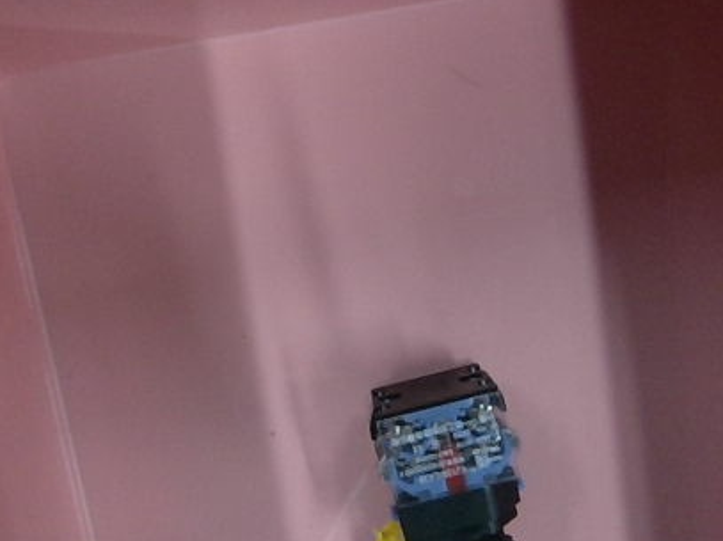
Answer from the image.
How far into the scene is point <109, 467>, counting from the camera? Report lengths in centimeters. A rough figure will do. approx. 23 cm
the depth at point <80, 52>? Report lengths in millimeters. approx. 205 mm
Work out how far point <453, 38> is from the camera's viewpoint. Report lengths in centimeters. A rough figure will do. approx. 22 cm
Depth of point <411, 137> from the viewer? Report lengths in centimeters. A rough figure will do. approx. 22 cm
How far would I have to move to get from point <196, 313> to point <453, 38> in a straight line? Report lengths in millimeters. approx. 102 mm
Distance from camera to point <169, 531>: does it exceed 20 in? nope
